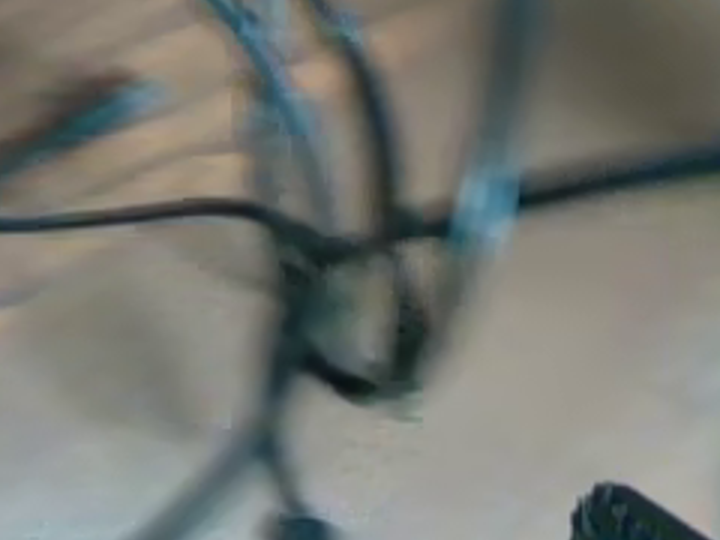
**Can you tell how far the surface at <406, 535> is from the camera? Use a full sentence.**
The estimated depth of the surface at <406, 535> from the camera is 318 millimetres.

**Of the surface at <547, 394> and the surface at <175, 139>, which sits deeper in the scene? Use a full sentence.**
Ranking the surface at <547, 394> and the surface at <175, 139> by depth, the farther comes out as the surface at <547, 394>.

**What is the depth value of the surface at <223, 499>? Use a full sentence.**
The camera is separated from the surface at <223, 499> by 290 millimetres.

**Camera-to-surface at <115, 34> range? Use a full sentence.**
In camera coordinates, the surface at <115, 34> has a depth of 296 millimetres.

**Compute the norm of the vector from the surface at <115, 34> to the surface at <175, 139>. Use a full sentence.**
distance from the surface at <115, 34> to the surface at <175, 139> is roughly 38 millimetres

